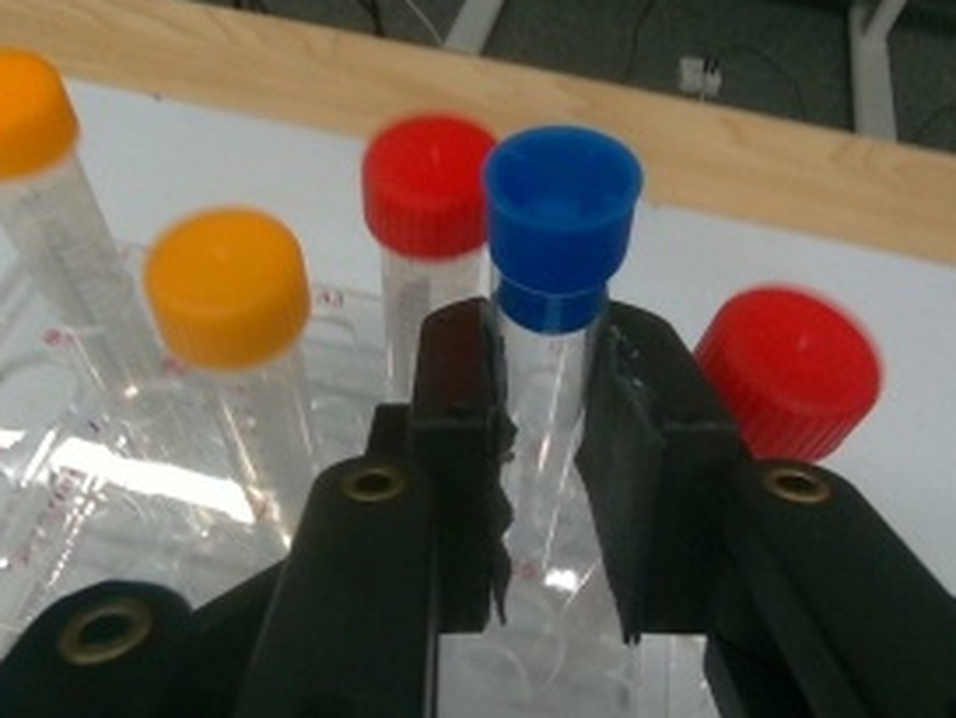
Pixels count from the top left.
So how long's the blue cap at (562, 169)?
(A) 1 centimeter
(B) 2 centimeters
=> B
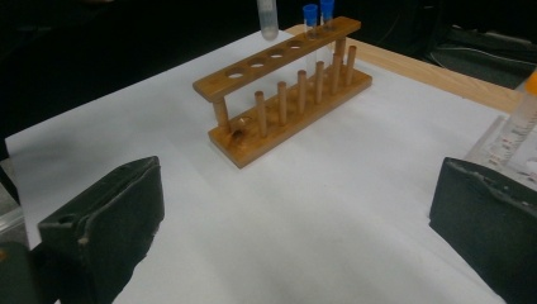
So how long's the wooden rack at (247, 134)?
(A) 19 centimeters
(B) 10 centimeters
=> A
